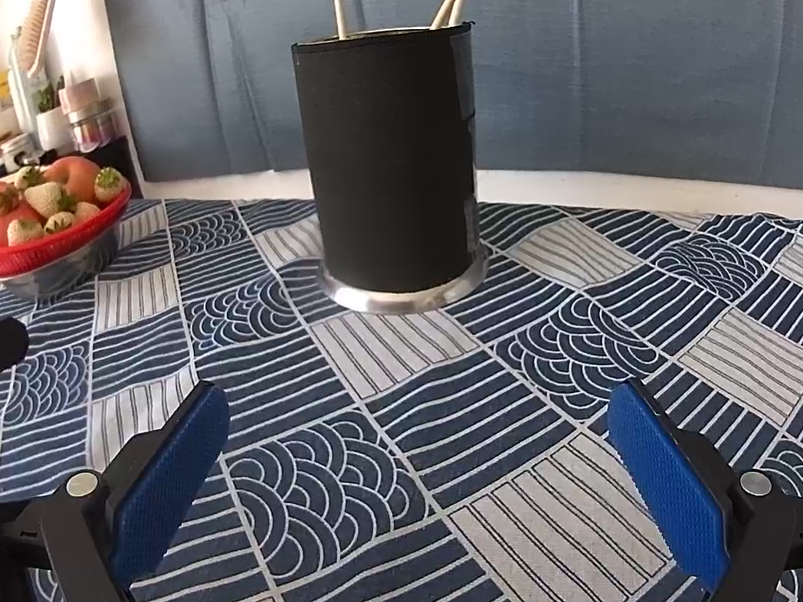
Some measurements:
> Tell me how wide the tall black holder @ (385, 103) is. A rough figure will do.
My estimate is 10 centimetres.
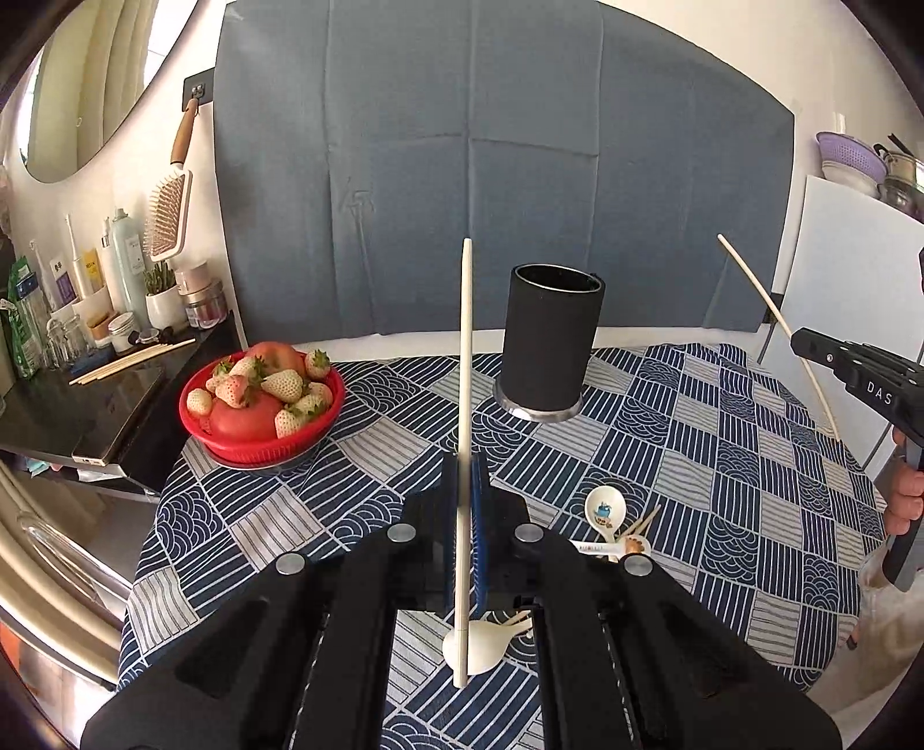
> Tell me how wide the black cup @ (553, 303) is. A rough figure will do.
My estimate is 10 centimetres.
